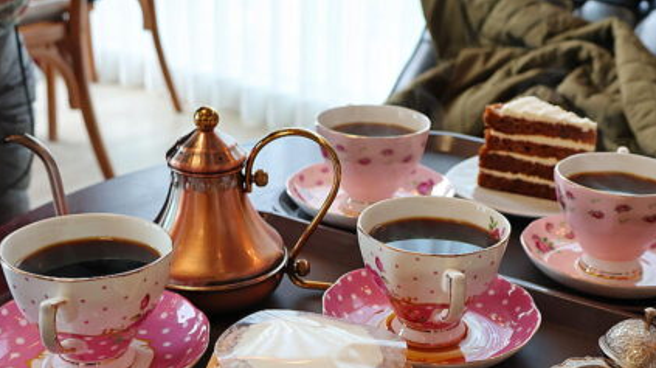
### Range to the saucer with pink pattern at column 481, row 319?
Around 93 cm.

